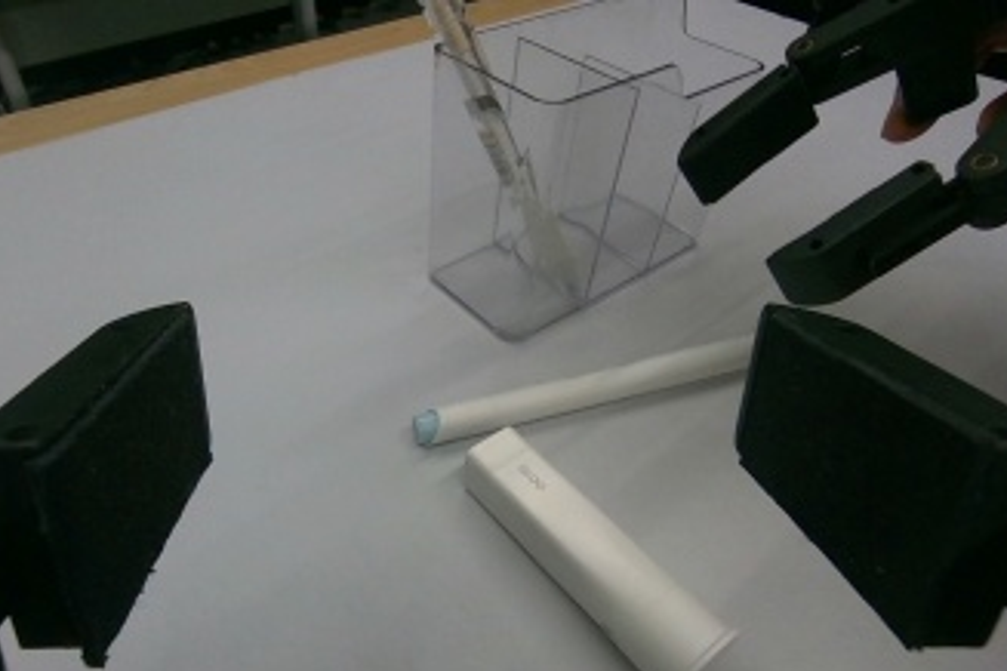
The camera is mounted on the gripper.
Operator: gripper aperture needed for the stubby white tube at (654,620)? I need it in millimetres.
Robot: 23 millimetres
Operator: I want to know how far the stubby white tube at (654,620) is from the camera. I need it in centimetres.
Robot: 17 centimetres
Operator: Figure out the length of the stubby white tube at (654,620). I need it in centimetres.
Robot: 9 centimetres
